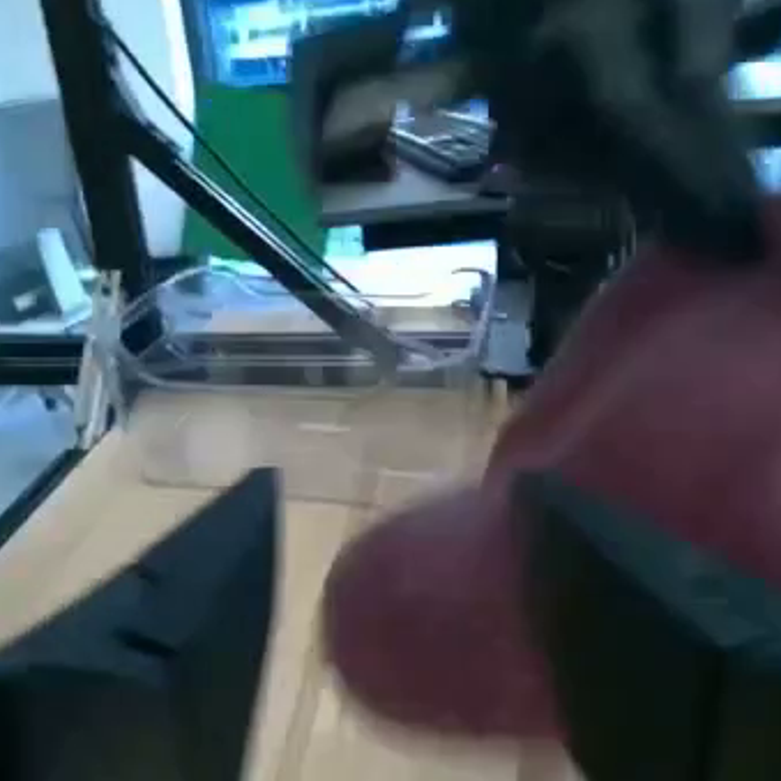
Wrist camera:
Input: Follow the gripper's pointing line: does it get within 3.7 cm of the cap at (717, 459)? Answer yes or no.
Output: no
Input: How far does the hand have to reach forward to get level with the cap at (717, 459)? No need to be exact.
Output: 3 cm more.
